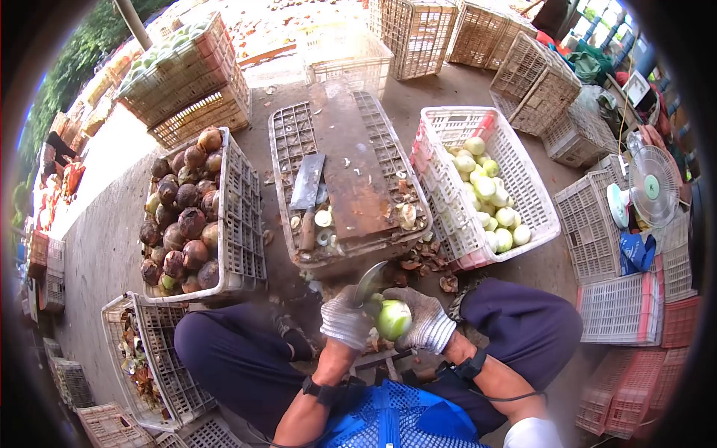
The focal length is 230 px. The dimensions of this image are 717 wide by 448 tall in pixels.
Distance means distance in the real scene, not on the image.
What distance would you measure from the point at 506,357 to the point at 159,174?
41.61 inches

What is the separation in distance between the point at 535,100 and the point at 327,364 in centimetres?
133.0

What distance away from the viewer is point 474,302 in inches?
23.17

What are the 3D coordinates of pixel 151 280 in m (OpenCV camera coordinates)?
(-0.585, 0.127, 0.451)

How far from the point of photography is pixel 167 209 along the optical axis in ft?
1.627

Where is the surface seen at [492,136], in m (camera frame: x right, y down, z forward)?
(0.534, -0.394, 0.730)

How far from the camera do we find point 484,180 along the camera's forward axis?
2.201ft

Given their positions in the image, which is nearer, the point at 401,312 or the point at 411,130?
the point at 401,312

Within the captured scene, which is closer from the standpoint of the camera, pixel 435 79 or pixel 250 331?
pixel 250 331

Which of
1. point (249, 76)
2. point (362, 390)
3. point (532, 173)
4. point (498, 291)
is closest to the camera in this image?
point (362, 390)

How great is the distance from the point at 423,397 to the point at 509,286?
35.8 cm

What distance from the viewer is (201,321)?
0.275m

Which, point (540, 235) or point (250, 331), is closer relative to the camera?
point (250, 331)

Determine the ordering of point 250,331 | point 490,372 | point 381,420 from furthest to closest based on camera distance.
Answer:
point 250,331 > point 490,372 > point 381,420

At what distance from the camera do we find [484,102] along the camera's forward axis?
1004 mm

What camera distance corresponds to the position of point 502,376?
270mm

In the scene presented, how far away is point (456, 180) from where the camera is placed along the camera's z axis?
56.7 centimetres

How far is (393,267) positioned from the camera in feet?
2.494

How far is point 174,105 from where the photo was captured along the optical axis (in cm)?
63.3

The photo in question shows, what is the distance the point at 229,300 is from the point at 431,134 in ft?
2.649

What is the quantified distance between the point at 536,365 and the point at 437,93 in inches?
50.30

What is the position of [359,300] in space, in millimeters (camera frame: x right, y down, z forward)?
(4, 95, 331)

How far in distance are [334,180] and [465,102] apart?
1.006 meters
